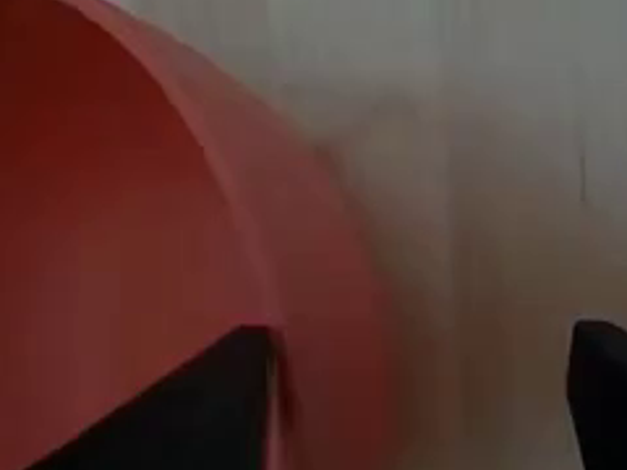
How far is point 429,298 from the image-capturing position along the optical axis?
0.604 ft

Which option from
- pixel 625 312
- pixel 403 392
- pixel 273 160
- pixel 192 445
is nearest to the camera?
pixel 192 445

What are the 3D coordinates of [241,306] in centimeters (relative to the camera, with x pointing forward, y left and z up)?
(19.4, 1.6, -1.6)

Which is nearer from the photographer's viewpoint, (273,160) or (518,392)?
(273,160)

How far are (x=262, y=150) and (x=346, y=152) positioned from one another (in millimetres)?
64

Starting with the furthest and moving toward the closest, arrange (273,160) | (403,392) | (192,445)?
(403,392), (273,160), (192,445)

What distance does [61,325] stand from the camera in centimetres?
20.2

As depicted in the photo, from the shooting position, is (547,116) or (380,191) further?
(380,191)

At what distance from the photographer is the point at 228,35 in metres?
0.21

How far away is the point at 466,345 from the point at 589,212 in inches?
1.52

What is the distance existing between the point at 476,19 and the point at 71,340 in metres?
0.12

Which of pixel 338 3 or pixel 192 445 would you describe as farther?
pixel 338 3

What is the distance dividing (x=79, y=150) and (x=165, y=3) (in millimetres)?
57

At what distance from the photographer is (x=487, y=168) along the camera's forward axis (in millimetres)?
175

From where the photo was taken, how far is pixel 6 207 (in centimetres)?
19.2

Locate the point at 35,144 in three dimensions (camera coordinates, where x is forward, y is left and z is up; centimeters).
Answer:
(18.6, 6.0, 2.0)

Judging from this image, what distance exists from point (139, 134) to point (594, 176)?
9.7 centimetres

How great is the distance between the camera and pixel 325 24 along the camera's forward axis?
19.7 centimetres

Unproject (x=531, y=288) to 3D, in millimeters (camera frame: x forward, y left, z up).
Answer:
(170, -44, -11)

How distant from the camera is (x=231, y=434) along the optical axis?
8.1cm

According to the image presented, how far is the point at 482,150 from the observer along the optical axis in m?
0.17

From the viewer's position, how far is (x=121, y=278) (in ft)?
0.66

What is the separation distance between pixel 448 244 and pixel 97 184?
8.0cm
